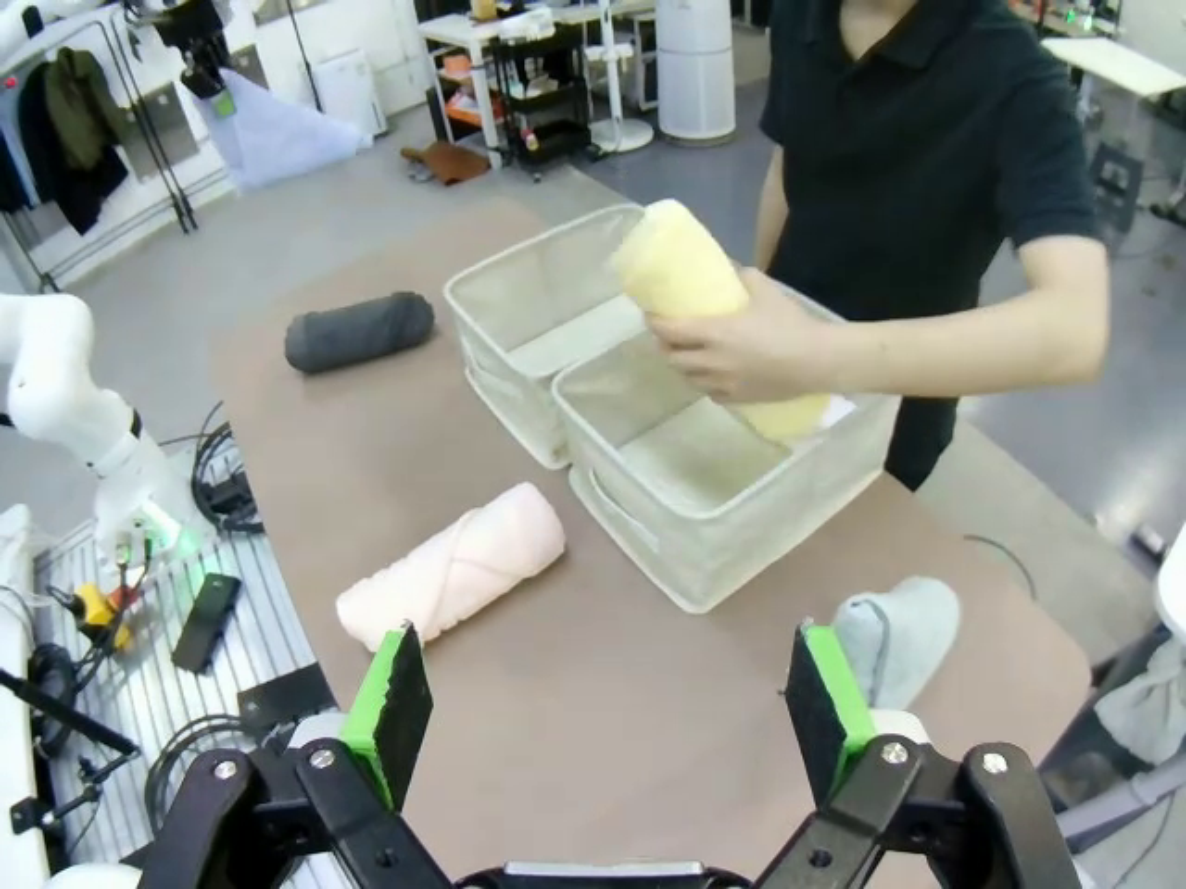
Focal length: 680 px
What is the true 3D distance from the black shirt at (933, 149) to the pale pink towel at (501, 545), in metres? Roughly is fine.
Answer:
0.56 m
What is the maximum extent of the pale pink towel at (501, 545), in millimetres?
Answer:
215 mm
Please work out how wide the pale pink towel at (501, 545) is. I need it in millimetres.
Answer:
78 mm
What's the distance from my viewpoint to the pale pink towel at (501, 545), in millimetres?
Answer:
600 mm
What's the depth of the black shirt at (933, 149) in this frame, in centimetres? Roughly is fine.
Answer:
55 cm
